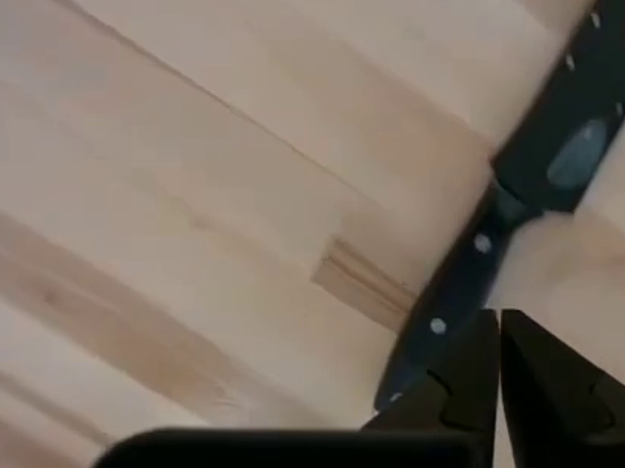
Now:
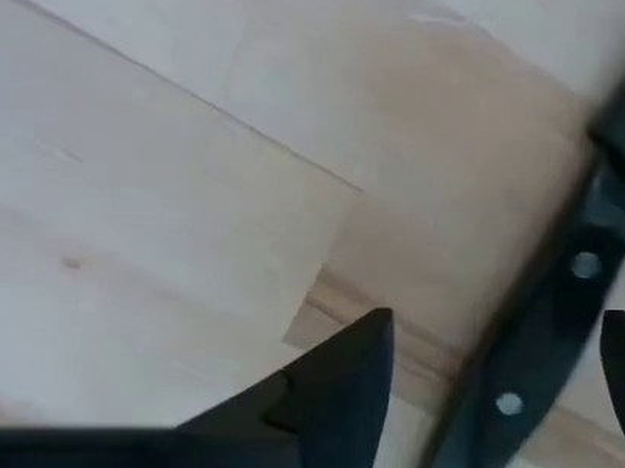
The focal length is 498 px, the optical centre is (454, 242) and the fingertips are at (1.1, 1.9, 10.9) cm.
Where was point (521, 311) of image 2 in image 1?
[446, 269]
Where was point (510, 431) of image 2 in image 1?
[437, 345]
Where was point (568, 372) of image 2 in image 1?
[473, 306]
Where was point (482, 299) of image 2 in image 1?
[429, 263]
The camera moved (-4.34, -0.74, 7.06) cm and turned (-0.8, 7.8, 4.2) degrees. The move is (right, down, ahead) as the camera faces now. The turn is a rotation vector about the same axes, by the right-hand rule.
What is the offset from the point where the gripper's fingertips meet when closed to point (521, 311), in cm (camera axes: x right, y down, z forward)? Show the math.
In image 1: (446, 269)
Lens distortion: small
Corrected for the turn = (446, 269) rotated by (0.8, -7.8, -4.2) degrees = (379, 265)
Disparity in x = 379 - 521 = -142 px
Pixels from centre = 379 - 454 = -75 px
Depth = (focal length * move right - pixels from centre * move ahead) / disparity = (498 * (-4.34) - (-75) * 7.06) / (-142) = (-2161.32 - (-529.5)) / (-142) = -1631.82 / (-142) = 11.5 cm
Right of the camera = (x - centre x) * depth / focal length = (521 - 454) * 11.5 / 498 = 1.5 cm
Down from the camera = (y - centre y) * depth / focal length = (311 - 242) * 11.5 / 498 = 1.6 cm
From the fingertips = (right, down, depth) - fingertips = (1.5, 1.6, 11.5) - (1.1, 1.9, 10.9) = (0.4, -0.3, 0.6) cm
Would the fingertips close on that exact spot? maybe
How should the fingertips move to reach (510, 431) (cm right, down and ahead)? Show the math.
In image 1: (437, 345)
Lens distortion: small
Corrected for the turn = (437, 345) rotated by (0.8, -7.8, -4.2) degrees = (376, 343)
Disparity in x = 376 - 510 = -134 px
Pixels from centre = 376 - 454 = -78 px
Depth = (focal length * move right - pixels from centre * move ahead) / disparity = (498 * (-4.34) - (-78) * 7.06) / (-134) = (-2161.32 - (-550.68)) / (-134) = -1610.64 / (-134) = 12.0 cm
Right of the camera = (x - centre x) * depth / focal length = (510 - 454) * 12.0 / 498 = 1.3 cm
Down from the camera = (y - centre y) * depth / focal length = (431 - 242) * 12.0 / 498 = 4.6 cm
From the fingertips = (right, down, depth) - fingertips = (1.3, 4.6, 12.0) - (1.1, 1.9, 10.9) = (0.2, 2.7, 1.1) cm
Would the fingertips close on that exact spot? no
